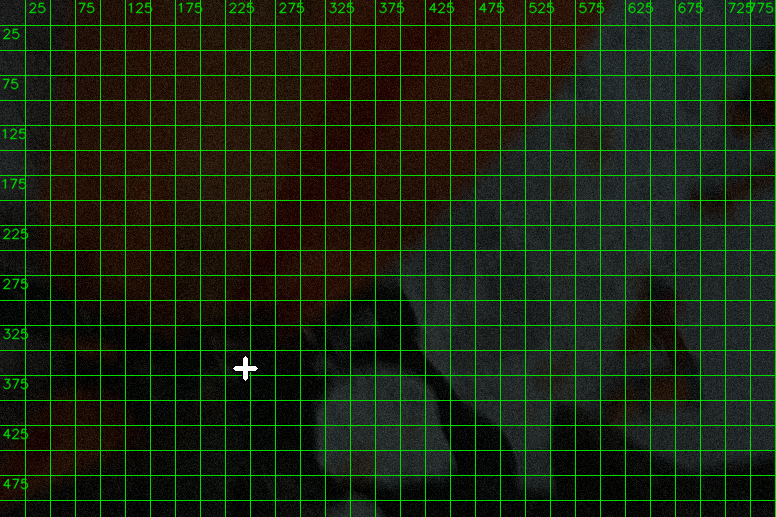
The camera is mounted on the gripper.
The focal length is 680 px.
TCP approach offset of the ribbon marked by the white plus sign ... 2.9 centimetres
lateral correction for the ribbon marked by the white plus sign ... left
